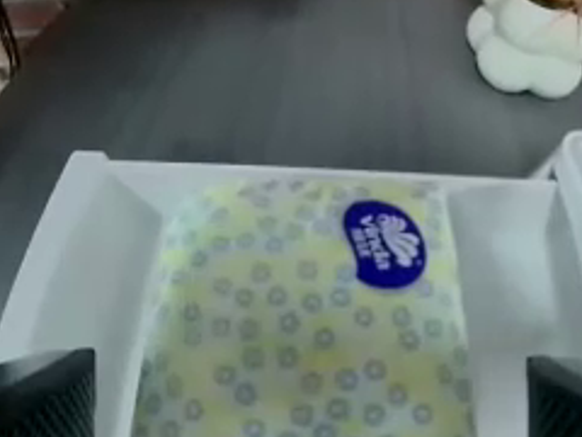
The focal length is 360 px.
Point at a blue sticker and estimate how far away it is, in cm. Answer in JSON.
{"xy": [386, 241], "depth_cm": 10.2}
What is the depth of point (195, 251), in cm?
10.4
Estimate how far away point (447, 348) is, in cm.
8.6
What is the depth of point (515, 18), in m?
0.23
